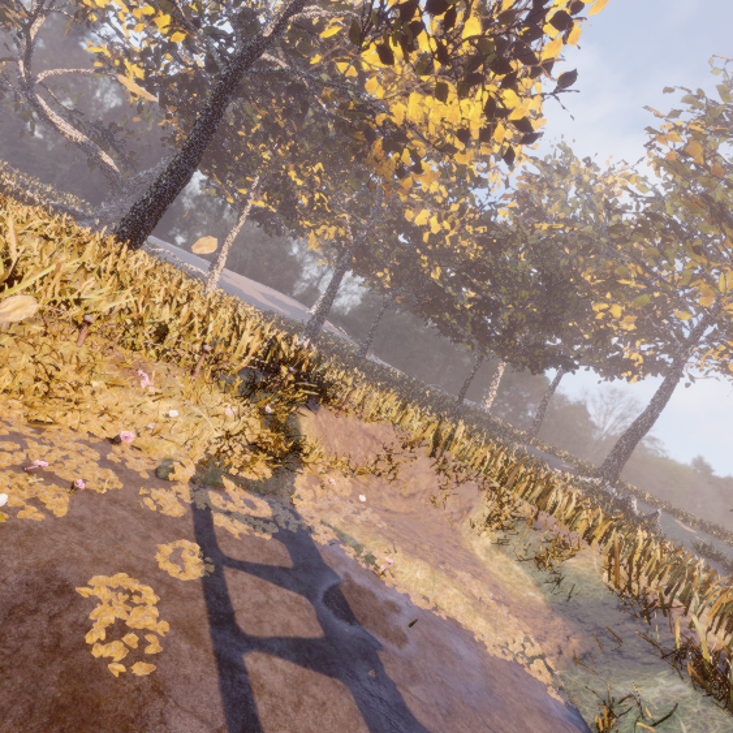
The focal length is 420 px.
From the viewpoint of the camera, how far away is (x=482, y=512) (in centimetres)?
1134

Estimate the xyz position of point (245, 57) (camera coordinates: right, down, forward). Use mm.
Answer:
(-5196, -13207, 18129)

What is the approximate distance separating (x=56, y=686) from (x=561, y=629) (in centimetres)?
840

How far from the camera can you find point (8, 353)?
20.7 ft

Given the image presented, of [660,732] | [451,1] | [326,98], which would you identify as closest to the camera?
[660,732]

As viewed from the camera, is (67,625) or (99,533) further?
(99,533)

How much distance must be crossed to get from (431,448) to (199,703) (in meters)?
10.4

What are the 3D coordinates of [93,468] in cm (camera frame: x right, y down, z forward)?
(-362, 136, 547)

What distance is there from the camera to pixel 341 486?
9539mm

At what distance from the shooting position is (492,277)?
33689 mm

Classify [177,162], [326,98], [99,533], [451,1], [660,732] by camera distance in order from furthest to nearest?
[326,98], [177,162], [451,1], [660,732], [99,533]

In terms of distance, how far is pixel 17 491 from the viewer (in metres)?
4.33

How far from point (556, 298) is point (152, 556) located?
3750 cm

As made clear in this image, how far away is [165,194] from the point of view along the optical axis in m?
17.7

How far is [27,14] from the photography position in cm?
3202

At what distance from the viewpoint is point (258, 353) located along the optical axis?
11.7 metres

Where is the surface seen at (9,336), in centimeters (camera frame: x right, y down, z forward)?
(-532, -43, 620)

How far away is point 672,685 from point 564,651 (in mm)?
1561

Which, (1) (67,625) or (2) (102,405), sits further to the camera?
(2) (102,405)

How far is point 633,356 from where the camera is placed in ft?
142

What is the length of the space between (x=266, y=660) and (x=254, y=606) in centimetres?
73

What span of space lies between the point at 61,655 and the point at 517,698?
18.2ft
